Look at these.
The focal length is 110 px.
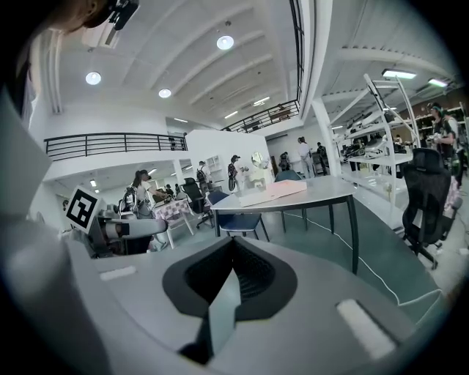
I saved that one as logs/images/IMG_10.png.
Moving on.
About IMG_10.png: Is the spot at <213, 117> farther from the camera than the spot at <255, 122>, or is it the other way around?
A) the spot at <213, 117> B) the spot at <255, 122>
A
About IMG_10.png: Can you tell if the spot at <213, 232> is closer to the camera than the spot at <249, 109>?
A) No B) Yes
B
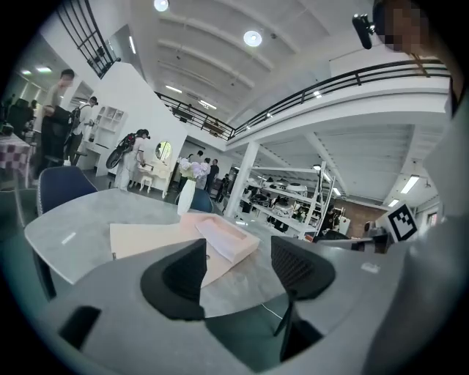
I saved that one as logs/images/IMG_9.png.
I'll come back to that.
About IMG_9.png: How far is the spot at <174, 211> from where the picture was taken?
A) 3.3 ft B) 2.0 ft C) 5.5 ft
B
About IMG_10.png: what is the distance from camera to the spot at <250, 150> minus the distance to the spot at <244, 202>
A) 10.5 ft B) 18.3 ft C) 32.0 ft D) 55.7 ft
A
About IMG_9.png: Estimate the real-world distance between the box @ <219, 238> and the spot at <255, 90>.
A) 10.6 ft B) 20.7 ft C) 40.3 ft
B
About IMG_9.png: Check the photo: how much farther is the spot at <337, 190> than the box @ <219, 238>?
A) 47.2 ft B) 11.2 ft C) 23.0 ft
B
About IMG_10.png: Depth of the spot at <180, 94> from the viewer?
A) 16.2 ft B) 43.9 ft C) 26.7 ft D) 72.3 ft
A
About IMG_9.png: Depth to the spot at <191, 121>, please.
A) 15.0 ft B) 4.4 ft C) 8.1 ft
A
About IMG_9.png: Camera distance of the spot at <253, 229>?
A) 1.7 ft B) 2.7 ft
B
